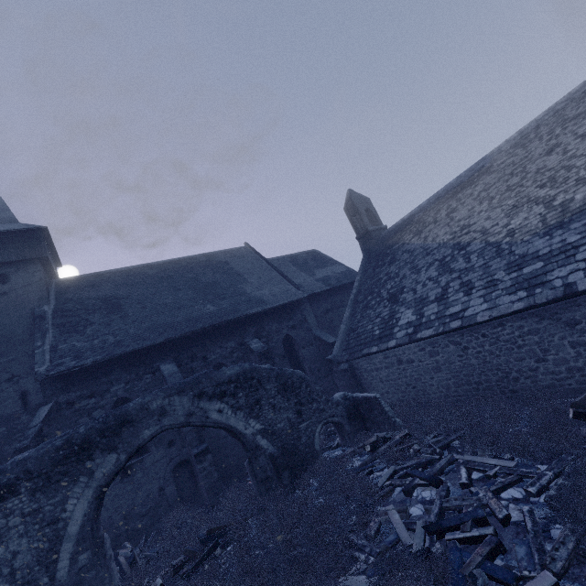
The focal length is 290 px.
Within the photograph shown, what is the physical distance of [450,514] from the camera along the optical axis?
595cm

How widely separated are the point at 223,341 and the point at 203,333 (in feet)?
3.68

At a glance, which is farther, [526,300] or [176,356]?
[176,356]

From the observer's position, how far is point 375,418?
36.4 ft

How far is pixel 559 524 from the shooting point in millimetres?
4746

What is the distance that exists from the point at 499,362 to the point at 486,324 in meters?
1.26

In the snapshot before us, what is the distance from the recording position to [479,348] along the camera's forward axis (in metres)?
9.88

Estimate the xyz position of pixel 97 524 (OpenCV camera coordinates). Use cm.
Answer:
(-535, 633, 802)

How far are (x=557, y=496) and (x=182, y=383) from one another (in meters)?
9.62

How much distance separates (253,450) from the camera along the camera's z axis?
996 cm

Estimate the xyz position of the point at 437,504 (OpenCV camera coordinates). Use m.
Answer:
(3.01, 4.41, 6.12)

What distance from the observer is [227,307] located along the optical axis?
1664 centimetres

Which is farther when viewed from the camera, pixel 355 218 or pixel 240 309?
pixel 355 218

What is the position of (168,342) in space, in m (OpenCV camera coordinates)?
(-6.05, 2.41, 14.18)

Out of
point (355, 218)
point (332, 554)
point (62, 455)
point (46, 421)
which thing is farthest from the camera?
point (355, 218)

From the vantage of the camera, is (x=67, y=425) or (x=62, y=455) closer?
(x=62, y=455)

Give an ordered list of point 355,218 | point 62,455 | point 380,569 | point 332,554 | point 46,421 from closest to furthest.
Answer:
point 380,569 < point 332,554 < point 62,455 < point 46,421 < point 355,218

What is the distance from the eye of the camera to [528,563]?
4.27 m

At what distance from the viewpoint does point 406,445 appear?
8.93 m

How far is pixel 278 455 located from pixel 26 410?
1161 centimetres

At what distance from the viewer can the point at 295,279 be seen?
20797 millimetres

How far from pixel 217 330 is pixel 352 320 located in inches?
300

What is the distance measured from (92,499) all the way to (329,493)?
258 inches
